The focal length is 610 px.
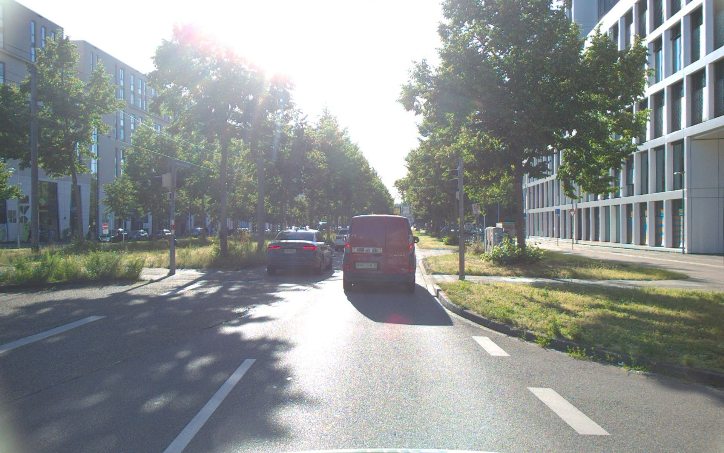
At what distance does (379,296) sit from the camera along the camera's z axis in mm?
13453

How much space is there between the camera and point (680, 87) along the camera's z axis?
37237 mm

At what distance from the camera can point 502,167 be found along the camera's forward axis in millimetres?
24604

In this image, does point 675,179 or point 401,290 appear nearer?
point 401,290

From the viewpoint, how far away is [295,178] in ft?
102

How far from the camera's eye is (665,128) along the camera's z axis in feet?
127

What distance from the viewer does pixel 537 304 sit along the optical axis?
11343 mm

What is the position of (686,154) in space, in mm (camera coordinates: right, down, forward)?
(18709, -3819, 35776)

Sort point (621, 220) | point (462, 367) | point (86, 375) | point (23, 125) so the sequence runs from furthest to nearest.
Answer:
point (621, 220) > point (23, 125) > point (462, 367) > point (86, 375)

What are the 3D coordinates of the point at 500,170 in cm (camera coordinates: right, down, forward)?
(501, -188, 2299)

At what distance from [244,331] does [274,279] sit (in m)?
8.79

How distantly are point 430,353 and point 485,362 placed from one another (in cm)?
77

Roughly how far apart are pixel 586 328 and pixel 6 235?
70377 mm

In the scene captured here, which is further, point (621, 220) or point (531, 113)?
point (621, 220)

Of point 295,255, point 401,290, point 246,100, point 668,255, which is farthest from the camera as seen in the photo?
point 668,255

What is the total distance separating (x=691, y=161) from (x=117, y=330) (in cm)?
3547

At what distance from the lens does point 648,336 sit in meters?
7.56

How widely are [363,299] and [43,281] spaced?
768cm

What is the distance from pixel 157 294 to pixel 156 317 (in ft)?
10.8

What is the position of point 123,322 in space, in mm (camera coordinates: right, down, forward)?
(-3800, 1472, 9455)

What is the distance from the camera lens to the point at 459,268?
2068 cm

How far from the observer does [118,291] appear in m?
13.6
